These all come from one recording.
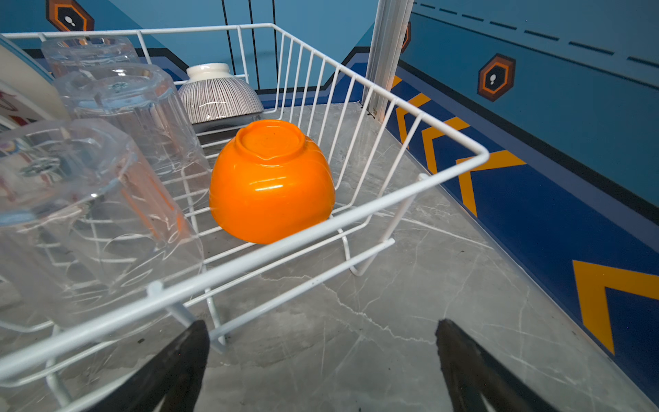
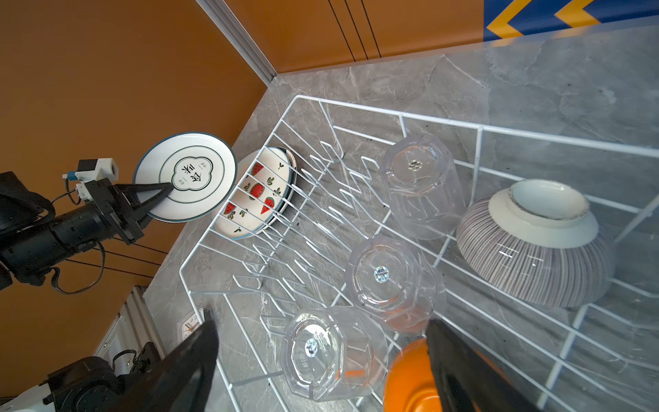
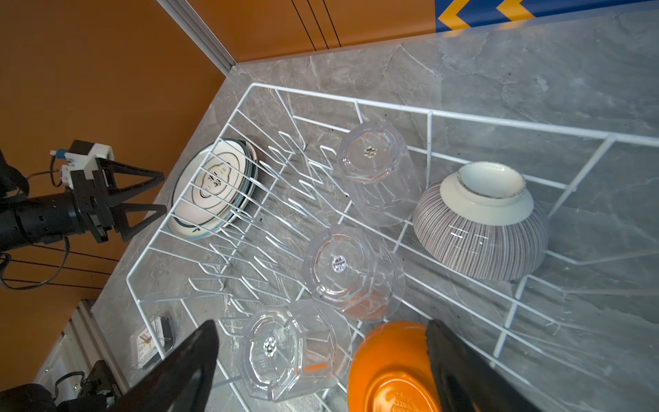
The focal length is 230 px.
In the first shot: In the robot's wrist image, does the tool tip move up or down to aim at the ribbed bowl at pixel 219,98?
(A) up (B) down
A
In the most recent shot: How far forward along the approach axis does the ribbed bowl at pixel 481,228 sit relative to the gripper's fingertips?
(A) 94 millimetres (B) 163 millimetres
A
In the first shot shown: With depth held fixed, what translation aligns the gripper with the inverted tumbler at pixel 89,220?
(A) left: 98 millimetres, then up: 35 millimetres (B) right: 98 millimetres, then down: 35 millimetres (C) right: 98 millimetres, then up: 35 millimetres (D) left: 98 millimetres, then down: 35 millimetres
A
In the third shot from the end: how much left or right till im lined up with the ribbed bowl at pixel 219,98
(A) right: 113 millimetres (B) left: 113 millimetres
B
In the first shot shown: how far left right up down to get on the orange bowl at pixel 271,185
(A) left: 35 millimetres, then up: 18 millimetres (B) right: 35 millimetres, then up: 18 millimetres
A
